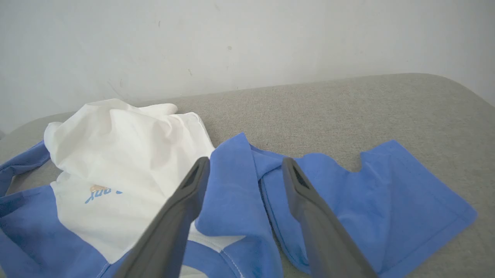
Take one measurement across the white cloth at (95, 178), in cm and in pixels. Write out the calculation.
Physical size ≈ 21.5 cm
Edge pixels: (60, 221), (159, 104)
Size in the image = sqrt((159 - 60)^2 + (221 - 104)^2) = 153 px
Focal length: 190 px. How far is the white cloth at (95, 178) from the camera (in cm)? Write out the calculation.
Distance = focal length * physical size / size in the image = 190 * 21.5 / 153 = 26.7 cm
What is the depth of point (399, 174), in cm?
19.2
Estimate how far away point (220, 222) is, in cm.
13.9
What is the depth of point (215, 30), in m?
0.449
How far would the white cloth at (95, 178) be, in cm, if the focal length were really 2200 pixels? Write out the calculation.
Distance = focal length * physical size / size in the image = 2200 * 21.5 / 153 = 309.2 cm
